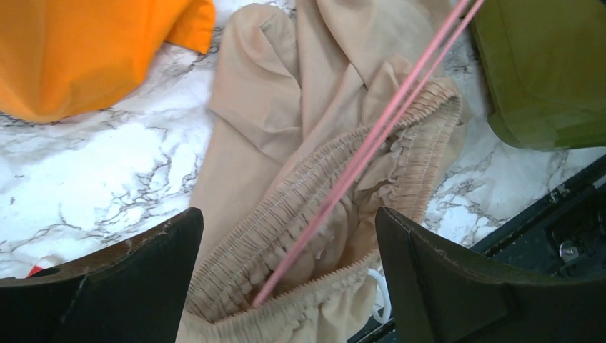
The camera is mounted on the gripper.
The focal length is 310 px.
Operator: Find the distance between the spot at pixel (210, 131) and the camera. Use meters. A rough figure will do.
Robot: 0.29 meters
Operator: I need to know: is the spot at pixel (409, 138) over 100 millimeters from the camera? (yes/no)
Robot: Yes
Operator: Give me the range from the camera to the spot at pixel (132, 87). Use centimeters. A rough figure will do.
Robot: 26 centimeters
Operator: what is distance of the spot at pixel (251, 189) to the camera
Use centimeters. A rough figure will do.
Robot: 28 centimeters
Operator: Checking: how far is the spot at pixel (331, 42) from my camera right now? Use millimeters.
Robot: 306 millimeters
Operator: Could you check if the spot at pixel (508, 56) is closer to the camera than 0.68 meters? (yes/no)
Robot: Yes
